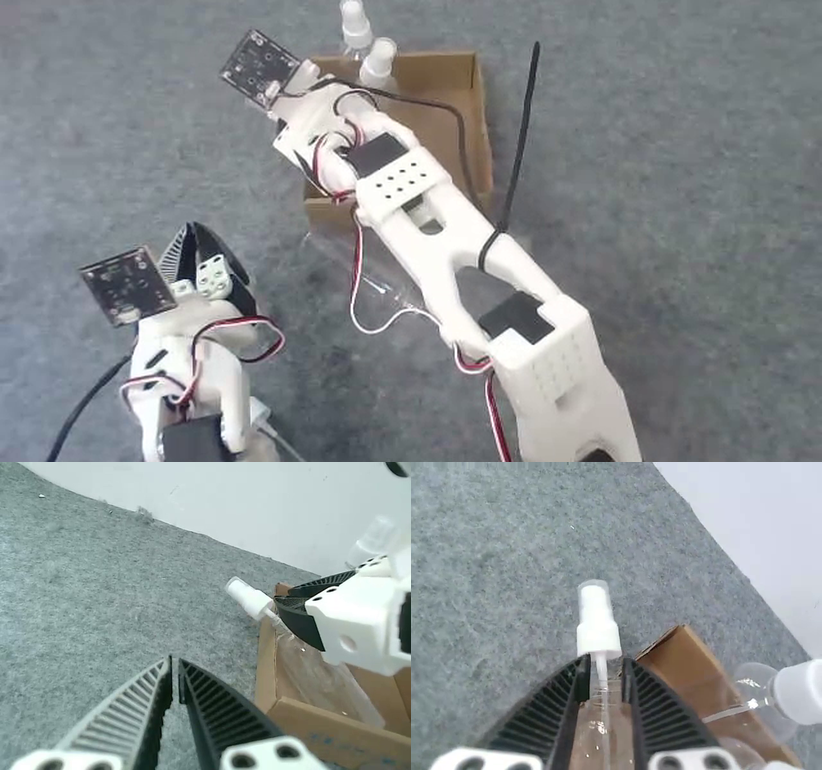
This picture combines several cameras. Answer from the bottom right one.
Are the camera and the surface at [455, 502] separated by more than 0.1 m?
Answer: Yes.
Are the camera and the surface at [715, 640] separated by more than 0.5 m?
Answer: No.
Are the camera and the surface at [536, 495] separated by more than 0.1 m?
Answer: Yes.
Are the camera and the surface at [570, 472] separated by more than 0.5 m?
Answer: No.
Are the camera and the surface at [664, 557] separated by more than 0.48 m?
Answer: No.
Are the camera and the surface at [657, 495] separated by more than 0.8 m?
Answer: No.
